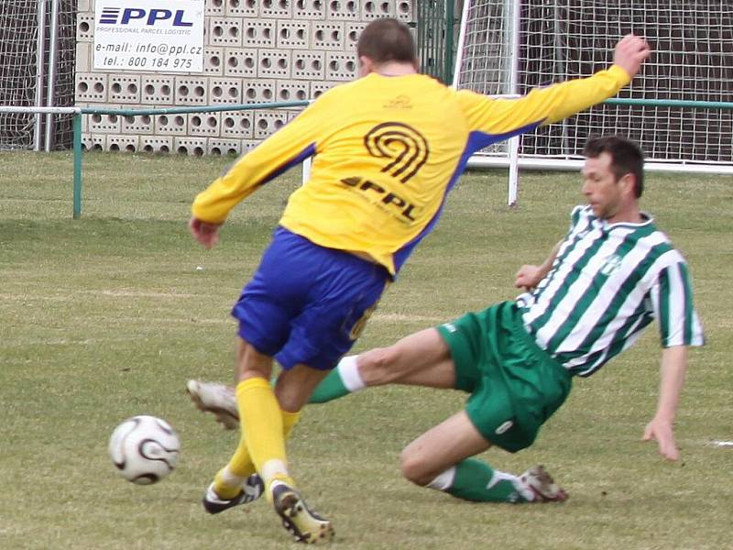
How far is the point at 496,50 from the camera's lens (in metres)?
41.7

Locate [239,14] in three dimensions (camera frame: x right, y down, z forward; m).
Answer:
(-1.81, -3.73, 47.66)

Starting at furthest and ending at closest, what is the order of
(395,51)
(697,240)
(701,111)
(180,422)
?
(701,111) > (697,240) > (180,422) > (395,51)

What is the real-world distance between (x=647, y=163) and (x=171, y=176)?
7.42m

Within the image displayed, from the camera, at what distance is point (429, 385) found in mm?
12219

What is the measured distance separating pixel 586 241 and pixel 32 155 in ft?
111

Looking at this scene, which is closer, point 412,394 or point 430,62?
point 412,394

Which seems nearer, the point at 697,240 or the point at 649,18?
the point at 697,240

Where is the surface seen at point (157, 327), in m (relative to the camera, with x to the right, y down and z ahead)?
(-1.25, 0.32, 19.94)

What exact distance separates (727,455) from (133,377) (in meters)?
3.98

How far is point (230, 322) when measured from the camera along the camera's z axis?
2062 centimetres

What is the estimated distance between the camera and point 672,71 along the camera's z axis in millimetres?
44781

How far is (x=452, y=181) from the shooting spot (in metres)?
10.8

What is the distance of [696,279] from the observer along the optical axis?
26.3 meters

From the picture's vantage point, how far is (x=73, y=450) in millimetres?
13008

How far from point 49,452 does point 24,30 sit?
3705 cm

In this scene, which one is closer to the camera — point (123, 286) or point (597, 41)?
point (123, 286)

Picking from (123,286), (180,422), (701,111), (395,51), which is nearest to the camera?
(395,51)

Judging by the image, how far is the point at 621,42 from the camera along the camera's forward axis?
37.8ft

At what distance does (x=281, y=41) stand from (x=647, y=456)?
34649 millimetres

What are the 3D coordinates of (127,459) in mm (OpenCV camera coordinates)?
(-778, 602, 10867)

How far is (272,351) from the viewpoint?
1066 cm

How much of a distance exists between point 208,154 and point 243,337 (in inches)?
1467
